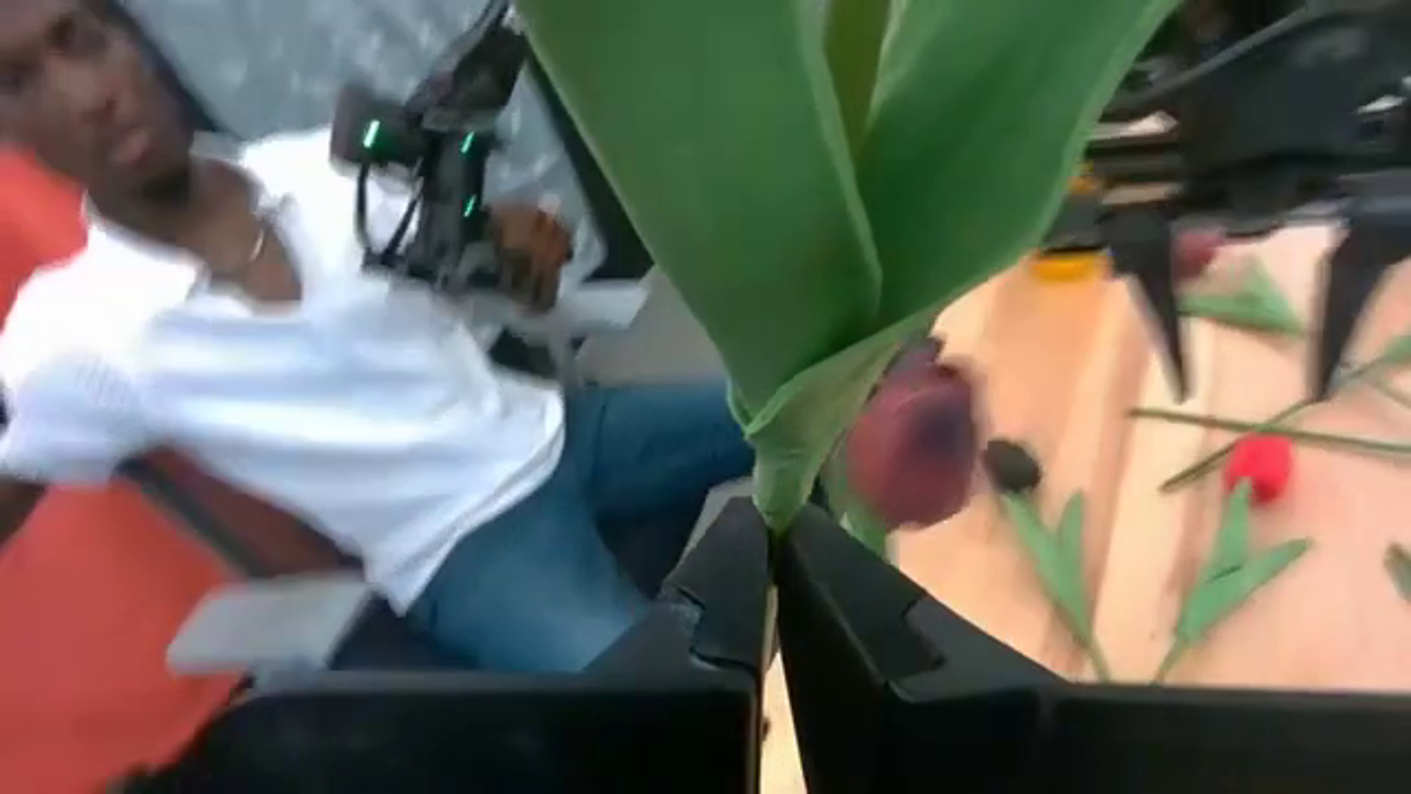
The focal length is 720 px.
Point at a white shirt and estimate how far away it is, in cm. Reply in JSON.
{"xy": [336, 400], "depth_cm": 86.0}
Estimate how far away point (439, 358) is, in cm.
92.0
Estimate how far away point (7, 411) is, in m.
0.70
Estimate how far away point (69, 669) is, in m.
0.91
